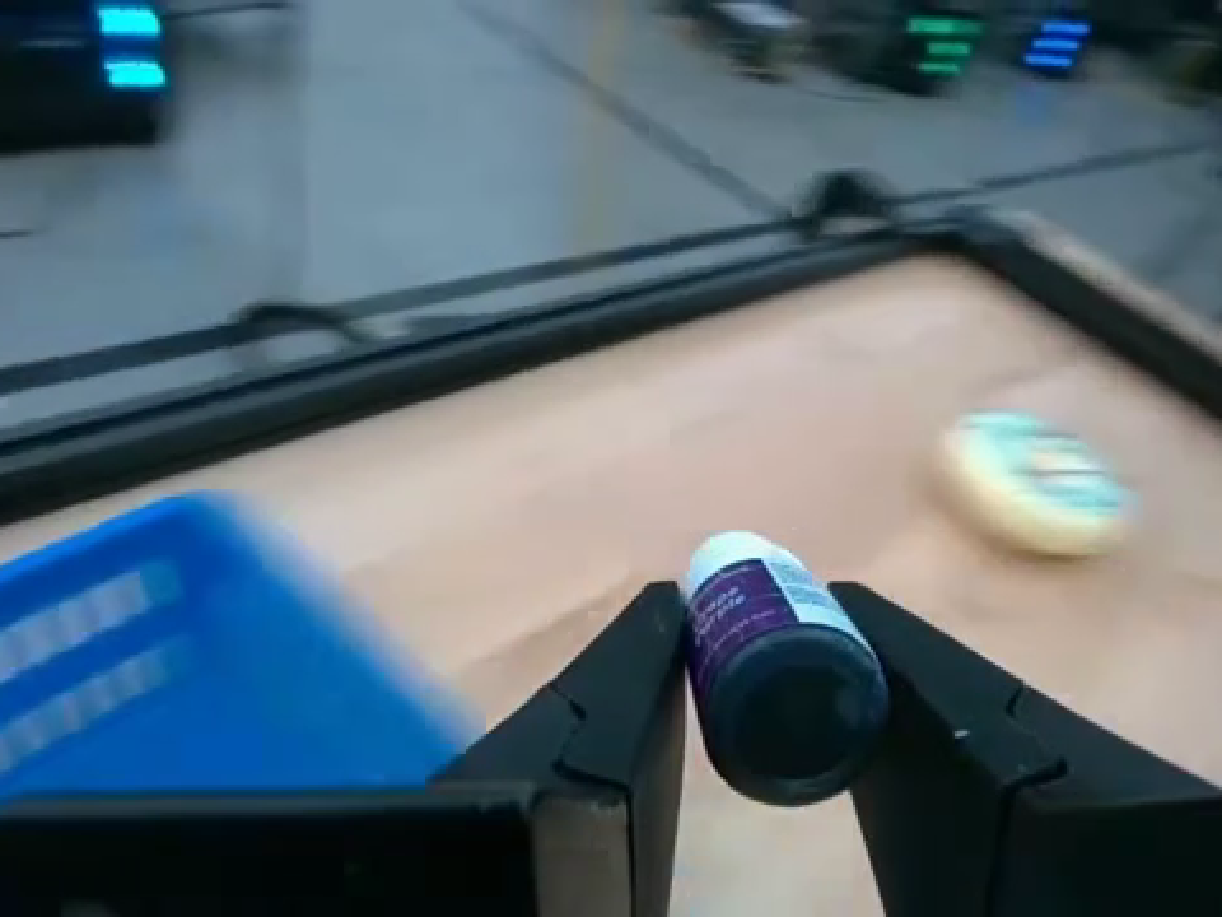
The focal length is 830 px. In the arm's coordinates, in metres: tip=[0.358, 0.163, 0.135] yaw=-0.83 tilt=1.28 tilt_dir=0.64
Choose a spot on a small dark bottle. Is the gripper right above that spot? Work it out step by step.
Small dark bottle: at (772, 668)
Where the gripper would land: (752, 610)
Error right in the image ~ -0.007 m (measured parallel to the ground, though from here the point appears right of the landing spot)
Error up in the image ~ -0.026 m
Image right, in the arm's axes = (cos(yaw), sin(yaw)) = (cos(-0.83), sin(-0.83)) = (0.675, -0.738)
Image up, in the arm's axes = (-sin(yaw), cos(yaw)) = (0.738, 0.675)
Move = error right * image right + error up * image up = -0.007 * (0.675, -0.738) + (-0.026) * (0.738, 0.675) = (-0.024, -0.012) m
Goal = tip + move = (0.358, 0.163) + (-0.024, -0.012) = (0.334, 0.151) m
Distance to move = sqrt((-0.024)**2 + (-0.012)**2) = 0.027 m
Lined up (within 0.02 m)? 0.027 >= 0.02, so no
